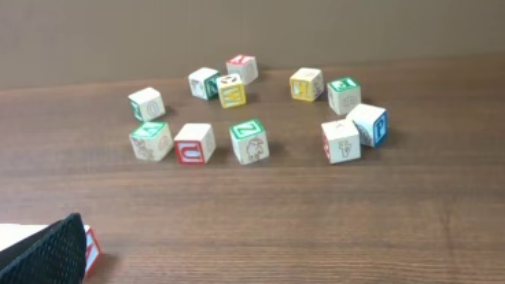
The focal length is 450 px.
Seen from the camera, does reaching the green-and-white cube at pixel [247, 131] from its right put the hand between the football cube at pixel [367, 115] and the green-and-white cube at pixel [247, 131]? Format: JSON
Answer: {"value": "yes"}
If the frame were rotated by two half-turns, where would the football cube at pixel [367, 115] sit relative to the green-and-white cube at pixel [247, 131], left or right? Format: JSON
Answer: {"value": "right"}
